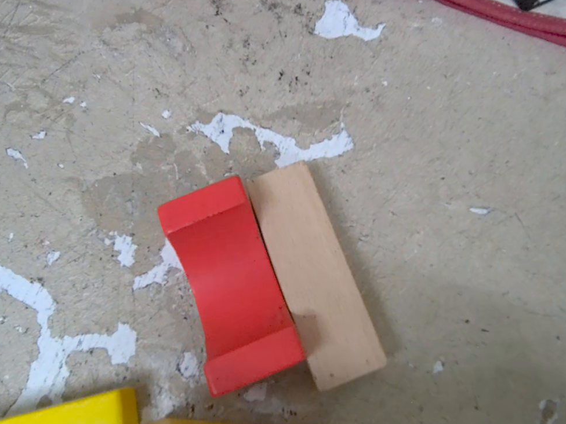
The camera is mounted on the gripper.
After mirroring the image left-to-right, would the tan block at (316, 278) sit to the right or left of the red arch? Answer: Left.
If the tan block at (316, 278) were pulled directly toward the red arch, would it move to the left or right in the image? Answer: Left.
